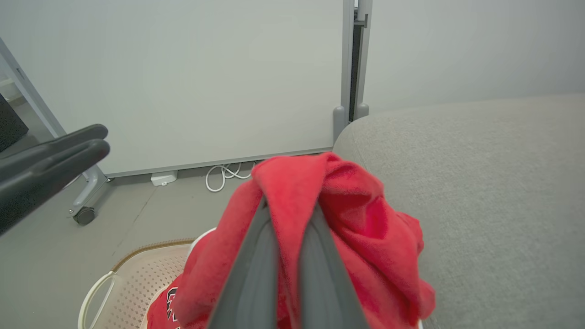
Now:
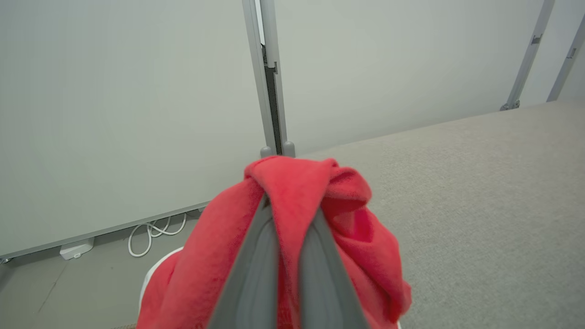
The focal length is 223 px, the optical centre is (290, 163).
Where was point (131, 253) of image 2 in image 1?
[208, 188]
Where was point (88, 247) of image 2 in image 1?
[173, 178]
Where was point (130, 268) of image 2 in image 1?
[205, 202]
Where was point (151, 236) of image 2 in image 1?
[225, 177]
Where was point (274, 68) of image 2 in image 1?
[364, 22]
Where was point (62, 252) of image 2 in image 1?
[152, 179]
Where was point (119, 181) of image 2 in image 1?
[206, 123]
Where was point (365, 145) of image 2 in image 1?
[461, 106]
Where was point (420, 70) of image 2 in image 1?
[529, 38]
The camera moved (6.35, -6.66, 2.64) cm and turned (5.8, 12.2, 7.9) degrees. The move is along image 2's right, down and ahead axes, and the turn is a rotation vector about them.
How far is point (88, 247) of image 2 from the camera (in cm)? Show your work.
Match in image 1: (173, 178)
Lens distortion: too large to triangulate
Estimated depth ~ 74.6 cm
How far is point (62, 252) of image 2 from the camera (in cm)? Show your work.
Match in image 1: (152, 179)
Lens distortion: too large to triangulate
Estimated depth ~ 71.1 cm
